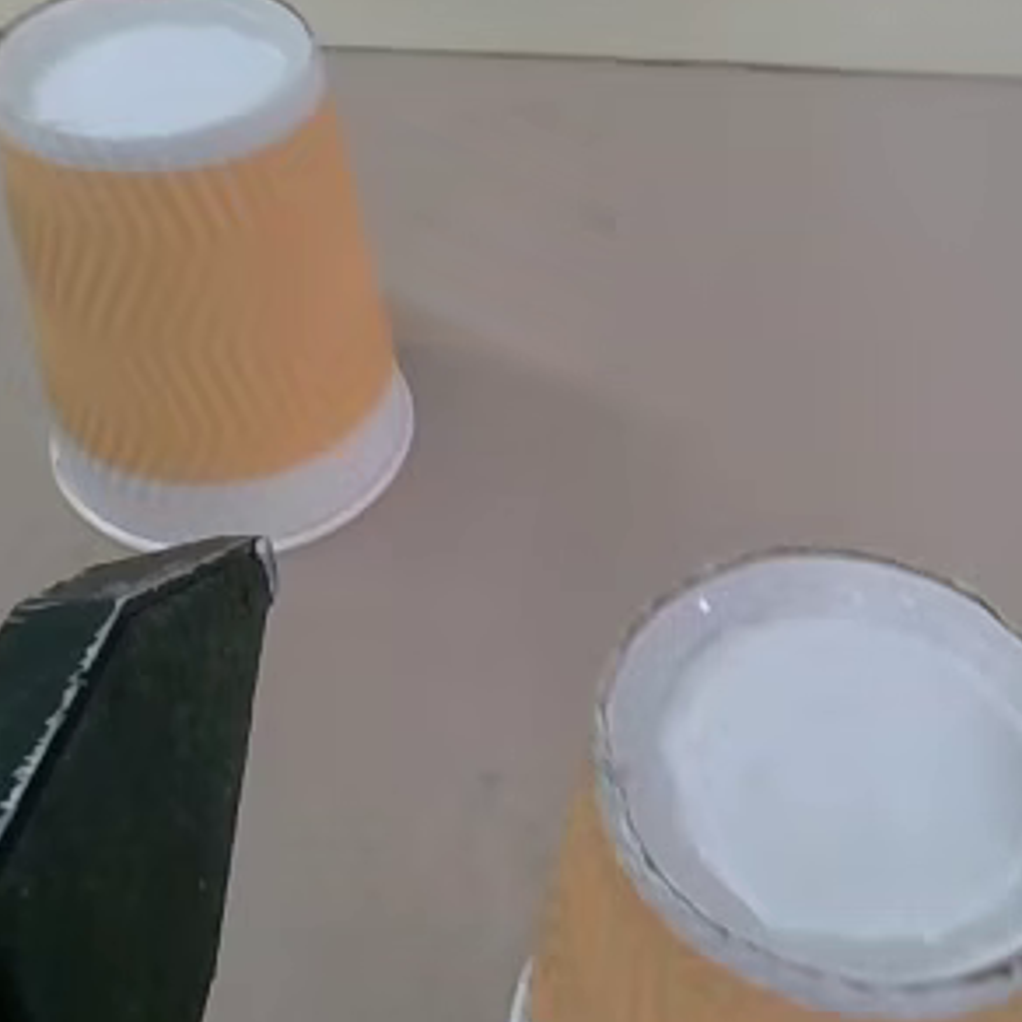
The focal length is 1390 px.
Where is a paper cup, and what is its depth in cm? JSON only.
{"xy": [222, 383], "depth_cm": 24.7}
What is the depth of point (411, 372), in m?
0.317
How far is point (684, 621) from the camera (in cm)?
15.7
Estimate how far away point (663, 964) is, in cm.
14.4
